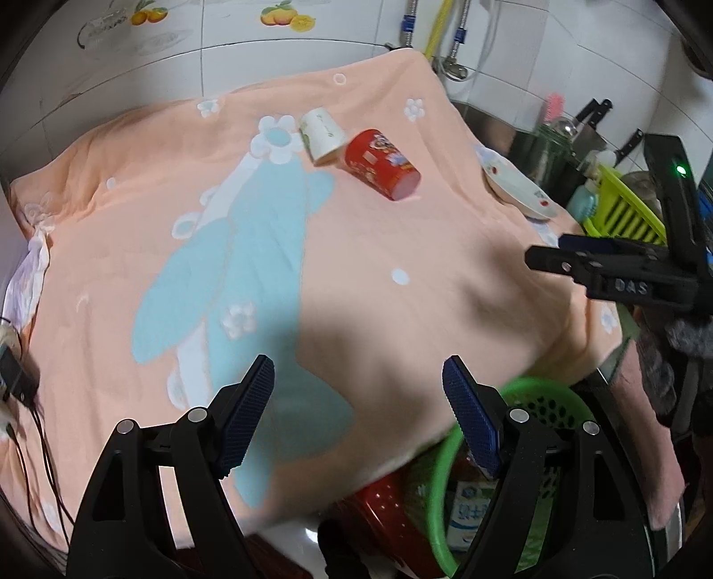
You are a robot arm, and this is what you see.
[request] Need depth of the spot at <401, 328> from the camera. Answer in a sentence.
[reply] In this image, the depth of the spot at <401, 328> is roughly 25.3 cm.
[request] Need depth of the spot at <371, 474> from the camera. Answer in a sentence.
[reply] In this image, the depth of the spot at <371, 474> is roughly 17.3 cm.
[request] Need depth of the spot at <536, 280> from the camera. Answer in a sentence.
[reply] In this image, the depth of the spot at <536, 280> is roughly 31.6 cm.
[request] Need depth of the spot at <522, 313> from the camera. Answer in a sentence.
[reply] In this image, the depth of the spot at <522, 313> is roughly 28.2 cm.
[request] Need depth of the spot at <351, 486> from the camera. Answer in a sentence.
[reply] In this image, the depth of the spot at <351, 486> is roughly 16.8 cm.
[request] Need depth of the spot at <164, 100> from the camera. Answer in a sentence.
[reply] In this image, the depth of the spot at <164, 100> is roughly 28.9 cm.
[request] What depth does the camera see the spot at <370, 350> at? Answer in a sentence.
[reply] The spot at <370, 350> is at a depth of 23.5 cm.
